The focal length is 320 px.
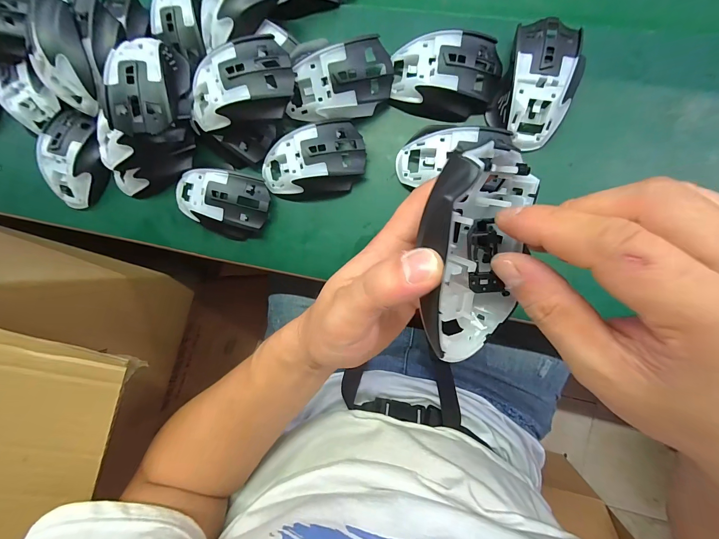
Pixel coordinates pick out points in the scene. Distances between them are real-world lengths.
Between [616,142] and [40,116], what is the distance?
25.34 inches

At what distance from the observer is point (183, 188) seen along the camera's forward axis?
36.7 centimetres

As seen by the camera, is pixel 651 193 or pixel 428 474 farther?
pixel 428 474

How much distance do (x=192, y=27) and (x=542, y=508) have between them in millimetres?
612

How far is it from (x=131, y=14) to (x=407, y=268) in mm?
438

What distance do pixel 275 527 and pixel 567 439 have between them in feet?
3.691

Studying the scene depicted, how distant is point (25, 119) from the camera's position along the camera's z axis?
372 mm

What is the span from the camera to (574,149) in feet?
1.047

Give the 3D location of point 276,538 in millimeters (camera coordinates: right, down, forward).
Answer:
(-55, 178, 210)

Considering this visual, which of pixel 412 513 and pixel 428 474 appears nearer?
pixel 412 513

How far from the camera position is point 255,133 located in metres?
0.343

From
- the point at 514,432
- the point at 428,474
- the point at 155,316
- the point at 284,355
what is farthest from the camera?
the point at 155,316

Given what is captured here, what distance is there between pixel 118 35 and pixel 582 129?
47.9 cm

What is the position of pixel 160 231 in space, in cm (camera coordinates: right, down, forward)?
(-25.1, -4.9, 40.0)

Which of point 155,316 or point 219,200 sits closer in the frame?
point 219,200

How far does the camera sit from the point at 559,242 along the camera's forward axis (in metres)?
0.131

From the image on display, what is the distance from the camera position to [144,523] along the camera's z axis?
0.229 metres

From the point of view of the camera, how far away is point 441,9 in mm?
341

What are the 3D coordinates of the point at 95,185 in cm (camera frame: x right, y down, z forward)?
(-32.1, -10.2, 38.5)

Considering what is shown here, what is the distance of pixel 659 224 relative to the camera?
0.121 meters

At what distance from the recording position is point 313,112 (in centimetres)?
32.2

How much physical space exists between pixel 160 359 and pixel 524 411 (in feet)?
1.890

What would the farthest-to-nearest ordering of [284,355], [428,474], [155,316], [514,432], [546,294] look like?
[155,316]
[514,432]
[428,474]
[284,355]
[546,294]
